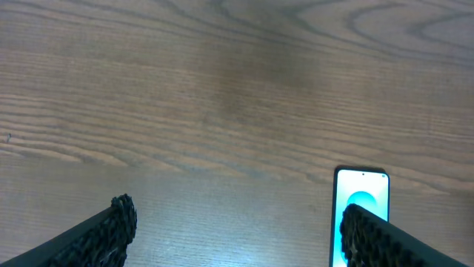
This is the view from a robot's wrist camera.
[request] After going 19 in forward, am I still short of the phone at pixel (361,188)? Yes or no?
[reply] no
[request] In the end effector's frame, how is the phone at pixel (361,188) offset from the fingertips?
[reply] right: 166 mm, down: 138 mm, forward: 189 mm
